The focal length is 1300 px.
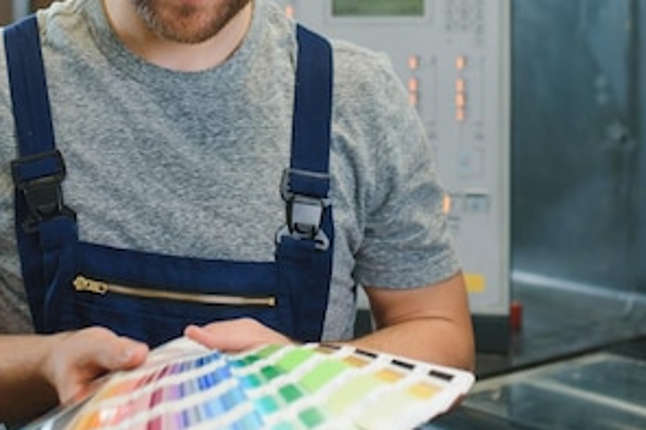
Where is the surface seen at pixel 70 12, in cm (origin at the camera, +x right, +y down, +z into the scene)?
(-23, -19, 119)

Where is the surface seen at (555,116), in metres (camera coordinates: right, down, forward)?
(0.37, -0.16, 2.07)

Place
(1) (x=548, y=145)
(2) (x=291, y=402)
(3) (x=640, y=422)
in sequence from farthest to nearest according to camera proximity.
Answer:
(1) (x=548, y=145) → (3) (x=640, y=422) → (2) (x=291, y=402)

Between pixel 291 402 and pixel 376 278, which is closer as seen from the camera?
pixel 291 402

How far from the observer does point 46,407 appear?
113 cm

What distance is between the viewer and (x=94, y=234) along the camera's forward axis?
1131 millimetres

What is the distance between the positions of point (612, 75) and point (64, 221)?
3.66ft

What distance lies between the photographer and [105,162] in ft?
3.74

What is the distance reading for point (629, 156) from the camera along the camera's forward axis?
6.43ft

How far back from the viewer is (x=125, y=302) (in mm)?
1128

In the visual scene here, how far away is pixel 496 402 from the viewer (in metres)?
1.55

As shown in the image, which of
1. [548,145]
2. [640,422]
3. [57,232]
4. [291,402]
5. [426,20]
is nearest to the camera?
[291,402]

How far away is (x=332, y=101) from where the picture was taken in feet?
3.87

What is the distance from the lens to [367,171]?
120 centimetres

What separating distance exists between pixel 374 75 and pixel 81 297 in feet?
1.11

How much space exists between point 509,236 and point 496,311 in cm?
10

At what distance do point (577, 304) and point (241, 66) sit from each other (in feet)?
3.32

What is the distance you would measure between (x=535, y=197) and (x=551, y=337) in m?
0.34

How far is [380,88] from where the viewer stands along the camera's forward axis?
121 cm

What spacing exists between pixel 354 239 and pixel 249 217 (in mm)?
113

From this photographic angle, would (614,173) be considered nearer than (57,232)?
No

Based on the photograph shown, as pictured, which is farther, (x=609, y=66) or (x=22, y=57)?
(x=609, y=66)

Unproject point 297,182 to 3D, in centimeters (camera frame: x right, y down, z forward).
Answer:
(-2, -3, 115)
